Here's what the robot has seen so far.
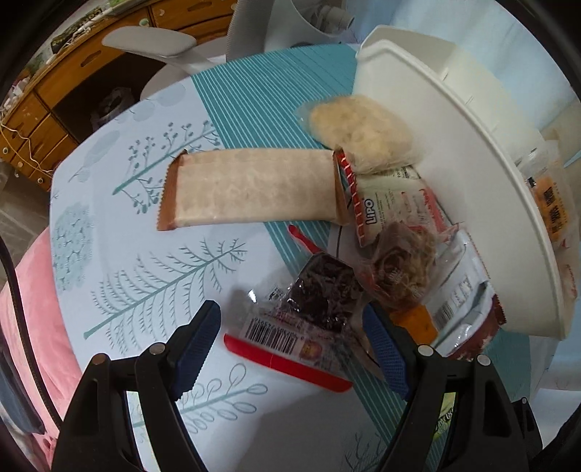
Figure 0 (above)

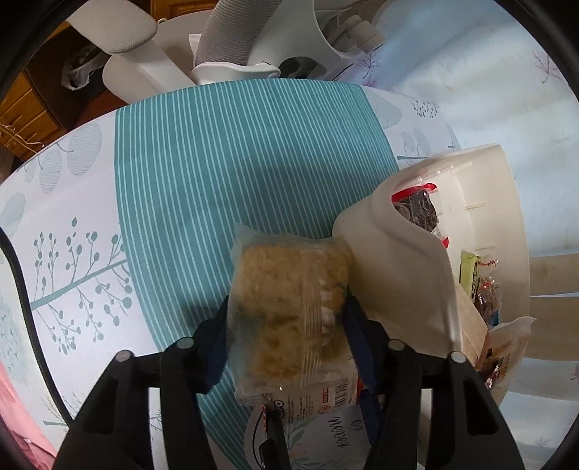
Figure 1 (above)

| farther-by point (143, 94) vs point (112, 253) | 6.2 centimeters |
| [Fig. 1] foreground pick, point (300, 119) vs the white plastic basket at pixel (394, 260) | The white plastic basket at pixel (394, 260) |
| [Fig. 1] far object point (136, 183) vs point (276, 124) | Point (276, 124) |
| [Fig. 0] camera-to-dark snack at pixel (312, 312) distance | 11.7 centimeters |
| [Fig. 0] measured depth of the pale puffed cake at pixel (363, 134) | 12.6 centimeters |
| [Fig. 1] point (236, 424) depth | 10.8 centimeters |
